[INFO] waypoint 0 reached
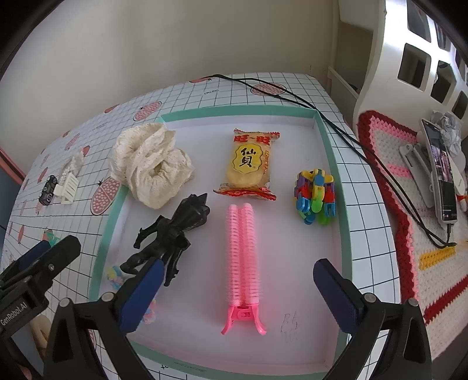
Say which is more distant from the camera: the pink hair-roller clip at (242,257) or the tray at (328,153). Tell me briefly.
I'd go with the tray.
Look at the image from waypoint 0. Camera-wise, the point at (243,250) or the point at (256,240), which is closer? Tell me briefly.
Going with the point at (243,250).
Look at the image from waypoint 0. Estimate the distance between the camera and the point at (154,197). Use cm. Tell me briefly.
It's about 17.0cm away.
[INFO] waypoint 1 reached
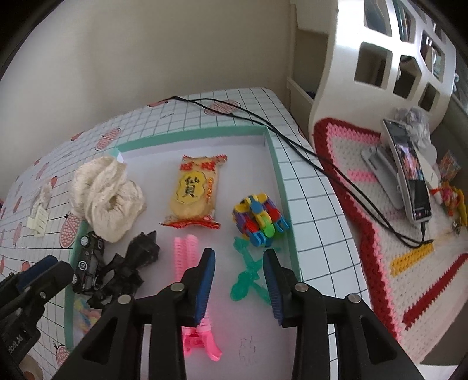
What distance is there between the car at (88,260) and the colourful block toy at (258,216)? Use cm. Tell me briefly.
~17.6cm
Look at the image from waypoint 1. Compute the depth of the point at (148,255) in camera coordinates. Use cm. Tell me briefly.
The point at (148,255) sits about 14.3cm away.
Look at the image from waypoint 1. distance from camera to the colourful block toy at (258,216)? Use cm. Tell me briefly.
Looks like 14.0cm.
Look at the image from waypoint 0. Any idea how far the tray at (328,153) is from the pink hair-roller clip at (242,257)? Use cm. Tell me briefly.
Around 14.1cm.
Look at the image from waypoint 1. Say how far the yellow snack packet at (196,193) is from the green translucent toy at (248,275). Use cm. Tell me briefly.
About 8.9cm.
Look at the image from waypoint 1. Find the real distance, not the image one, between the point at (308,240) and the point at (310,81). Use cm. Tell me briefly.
They're about 47.1cm apart.
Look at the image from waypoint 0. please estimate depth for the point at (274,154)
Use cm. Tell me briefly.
It's roughly 20.4cm from the lens.
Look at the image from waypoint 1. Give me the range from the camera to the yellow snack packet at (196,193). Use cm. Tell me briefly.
Close to 16.7cm.
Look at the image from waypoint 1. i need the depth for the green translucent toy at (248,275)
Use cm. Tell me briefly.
About 14.9cm from the camera.
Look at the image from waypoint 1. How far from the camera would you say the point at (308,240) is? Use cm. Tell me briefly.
Around 16.7cm.
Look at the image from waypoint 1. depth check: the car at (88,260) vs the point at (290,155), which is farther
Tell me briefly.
It would be the point at (290,155).
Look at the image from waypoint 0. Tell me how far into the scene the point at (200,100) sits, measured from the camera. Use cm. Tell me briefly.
Roughly 29.6cm from the viewpoint.
